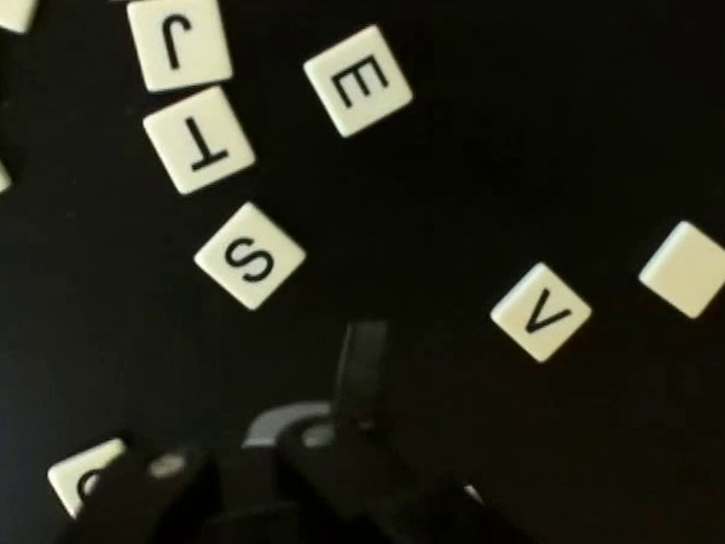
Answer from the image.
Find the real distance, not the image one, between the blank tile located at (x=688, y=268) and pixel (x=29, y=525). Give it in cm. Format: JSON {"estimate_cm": 17.7}
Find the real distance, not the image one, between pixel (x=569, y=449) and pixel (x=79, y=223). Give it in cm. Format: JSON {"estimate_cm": 13.5}
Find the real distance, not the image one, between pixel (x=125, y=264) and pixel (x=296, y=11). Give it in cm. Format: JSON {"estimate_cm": 7.1}
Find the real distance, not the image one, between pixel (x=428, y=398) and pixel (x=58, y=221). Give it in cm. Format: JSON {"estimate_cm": 9.8}
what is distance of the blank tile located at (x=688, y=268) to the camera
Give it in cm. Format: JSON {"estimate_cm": 22.0}
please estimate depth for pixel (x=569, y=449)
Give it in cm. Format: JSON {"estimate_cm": 23.4}
